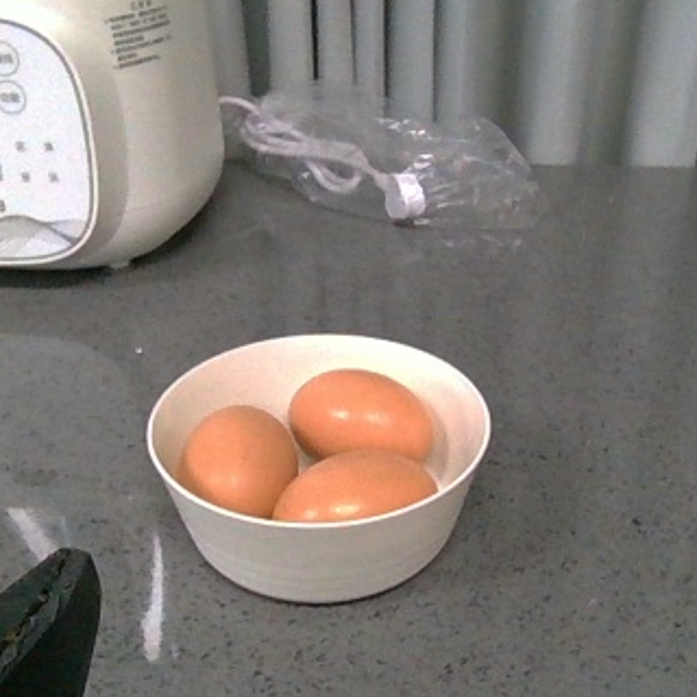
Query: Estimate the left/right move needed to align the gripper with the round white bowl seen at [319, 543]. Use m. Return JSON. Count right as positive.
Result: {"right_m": -0.022}
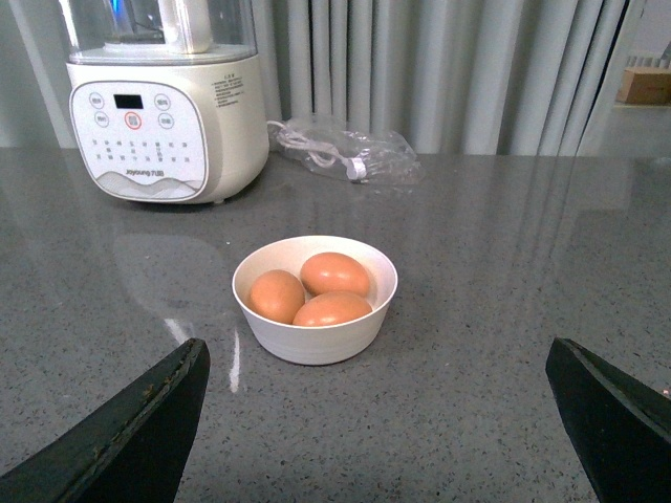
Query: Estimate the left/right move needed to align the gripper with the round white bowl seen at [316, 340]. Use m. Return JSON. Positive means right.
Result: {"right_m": -0.021}
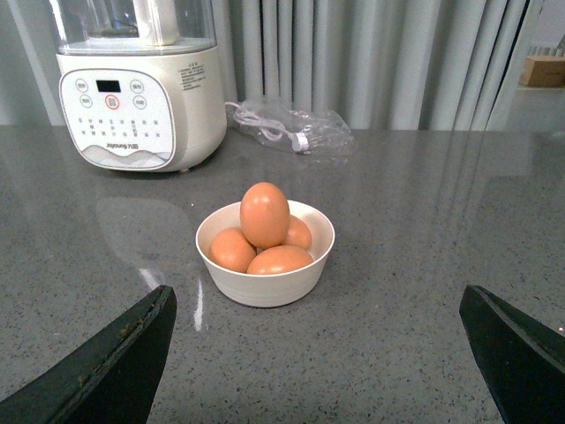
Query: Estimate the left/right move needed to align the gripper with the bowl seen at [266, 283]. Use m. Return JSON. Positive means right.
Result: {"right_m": -0.021}
